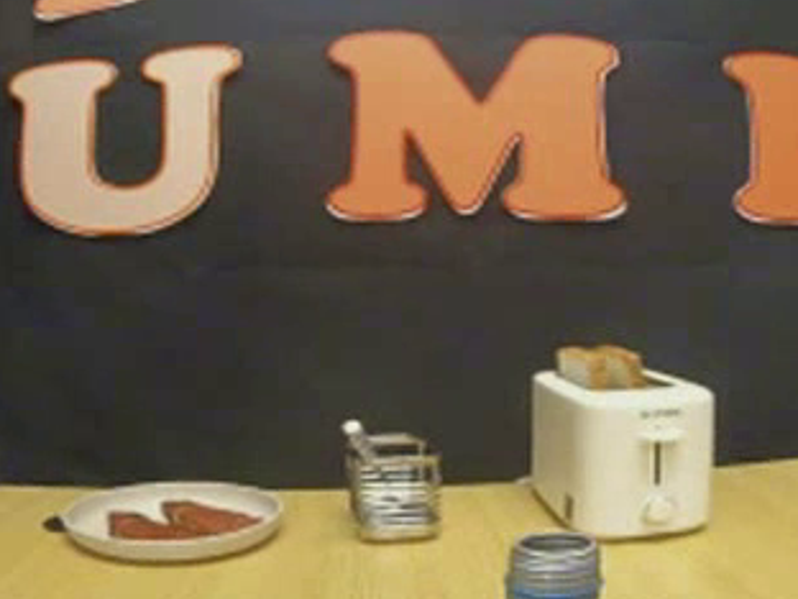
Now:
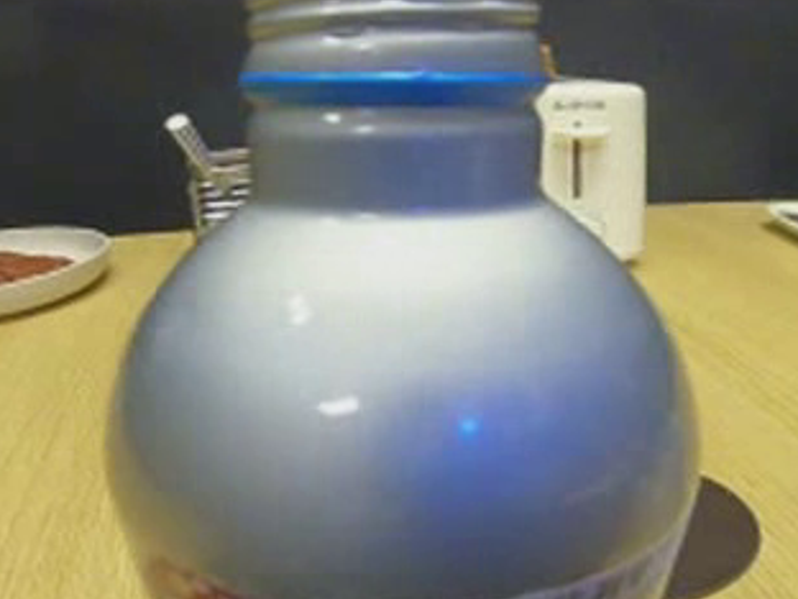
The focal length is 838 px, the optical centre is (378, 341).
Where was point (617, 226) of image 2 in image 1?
[688, 505]
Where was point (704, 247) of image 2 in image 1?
[762, 507]
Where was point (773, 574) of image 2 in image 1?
out of view
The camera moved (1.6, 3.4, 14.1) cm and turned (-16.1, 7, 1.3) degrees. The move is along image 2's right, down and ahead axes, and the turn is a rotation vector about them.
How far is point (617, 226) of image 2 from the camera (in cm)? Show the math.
Match in image 1: (688, 505)
Lens distortion: too large to triangulate
Depth ~ 52.3 cm
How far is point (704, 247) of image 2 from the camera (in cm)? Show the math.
Match in image 1: (762, 507)
Lens distortion: too large to triangulate
Depth ~ 52.9 cm
